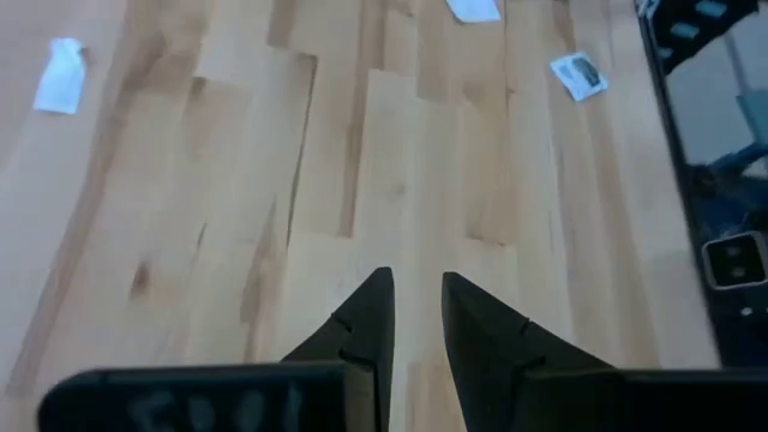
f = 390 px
Input: How far left/right must the TCP travel to sit in line with the lone packet seen at (59, 78)?
a: right by 235 mm
b: left by 235 mm
Output: b: left by 235 mm
Input: tcp to the lone packet seen at (59, 78) along the approach axis, how far
a: 316 mm
b: 182 mm
Output: b: 182 mm
